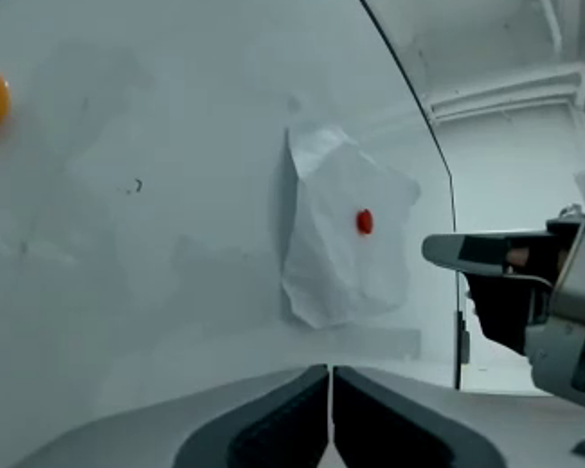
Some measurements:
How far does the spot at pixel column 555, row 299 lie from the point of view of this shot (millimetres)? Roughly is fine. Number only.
113
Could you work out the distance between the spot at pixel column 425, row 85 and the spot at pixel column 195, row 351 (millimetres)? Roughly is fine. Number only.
3134
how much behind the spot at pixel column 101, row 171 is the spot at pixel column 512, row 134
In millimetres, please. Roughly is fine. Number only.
1664
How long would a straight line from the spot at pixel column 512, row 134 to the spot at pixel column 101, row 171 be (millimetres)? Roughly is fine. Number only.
2675
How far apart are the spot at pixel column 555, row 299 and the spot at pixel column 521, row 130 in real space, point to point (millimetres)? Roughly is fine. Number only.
2550
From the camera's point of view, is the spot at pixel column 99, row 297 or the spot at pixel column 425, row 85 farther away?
spot at pixel column 425, row 85
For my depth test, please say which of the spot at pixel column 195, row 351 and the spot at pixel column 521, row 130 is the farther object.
spot at pixel column 521, row 130
